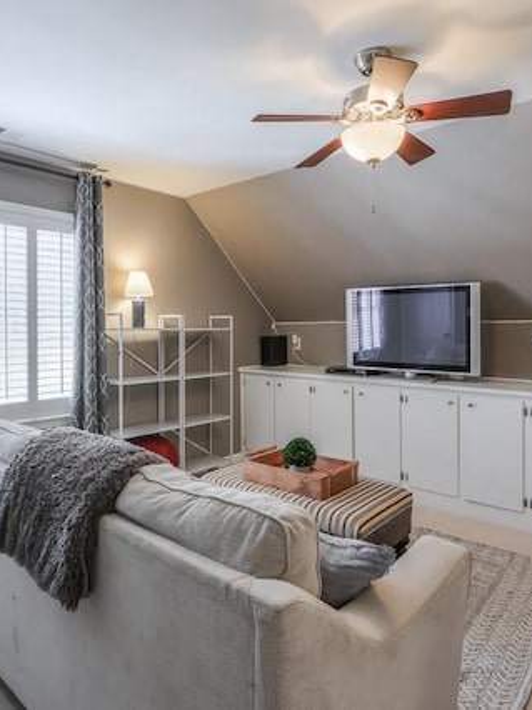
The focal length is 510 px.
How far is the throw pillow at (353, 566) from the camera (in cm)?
130.6
